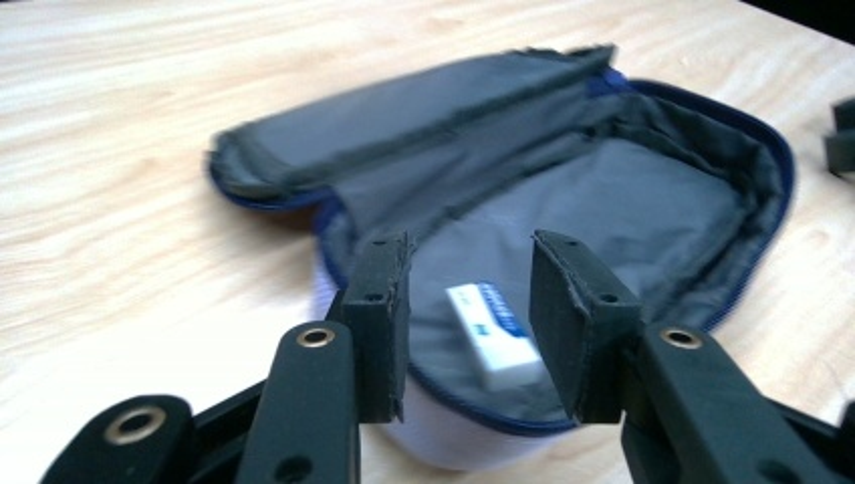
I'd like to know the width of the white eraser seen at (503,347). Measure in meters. Something like 0.019 meters.
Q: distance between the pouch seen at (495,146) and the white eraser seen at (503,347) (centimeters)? The distance is about 10.8 centimeters.
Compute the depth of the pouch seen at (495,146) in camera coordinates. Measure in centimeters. Looks like 21.6 centimeters.
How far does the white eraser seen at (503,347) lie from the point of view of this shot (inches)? That's 5.8 inches.
